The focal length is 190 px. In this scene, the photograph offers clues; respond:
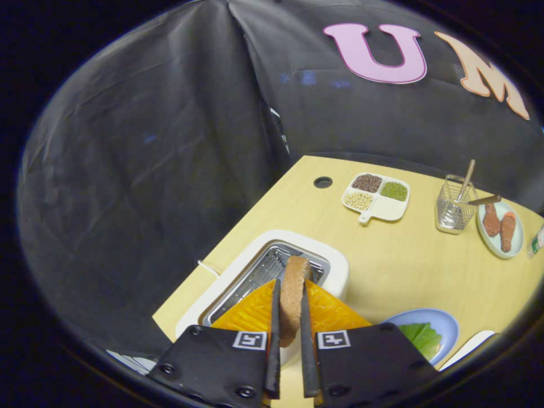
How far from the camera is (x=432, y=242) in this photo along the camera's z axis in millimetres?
266

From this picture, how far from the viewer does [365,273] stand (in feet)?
0.920

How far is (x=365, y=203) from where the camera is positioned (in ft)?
1.273

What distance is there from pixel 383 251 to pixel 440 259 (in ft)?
0.428

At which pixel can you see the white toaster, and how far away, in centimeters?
(243, 266), 17.8 centimeters

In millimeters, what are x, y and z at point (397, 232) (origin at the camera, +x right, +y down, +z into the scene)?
(259, 67, 319)

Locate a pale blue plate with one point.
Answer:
[443, 323]

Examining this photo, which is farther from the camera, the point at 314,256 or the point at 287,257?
the point at 287,257

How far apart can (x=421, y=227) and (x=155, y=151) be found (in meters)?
0.735

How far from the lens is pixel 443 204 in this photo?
260 millimetres

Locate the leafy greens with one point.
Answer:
[421,337]

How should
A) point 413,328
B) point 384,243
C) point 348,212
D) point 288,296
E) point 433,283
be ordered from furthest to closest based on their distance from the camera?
point 348,212
point 384,243
point 433,283
point 413,328
point 288,296

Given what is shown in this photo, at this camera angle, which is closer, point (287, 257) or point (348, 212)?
point (287, 257)

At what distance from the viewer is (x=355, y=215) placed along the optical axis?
0.390 metres

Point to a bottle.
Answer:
(540,236)

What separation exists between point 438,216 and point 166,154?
2.447ft

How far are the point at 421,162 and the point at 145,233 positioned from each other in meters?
0.949

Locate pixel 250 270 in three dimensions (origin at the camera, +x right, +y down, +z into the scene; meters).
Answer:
(-0.024, 0.078, 0.179)

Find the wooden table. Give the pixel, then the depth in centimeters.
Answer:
(407,266), 25.7 centimeters

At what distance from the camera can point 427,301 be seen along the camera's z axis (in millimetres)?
189

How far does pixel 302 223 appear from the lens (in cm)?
41.8

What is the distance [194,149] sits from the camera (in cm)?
55.1
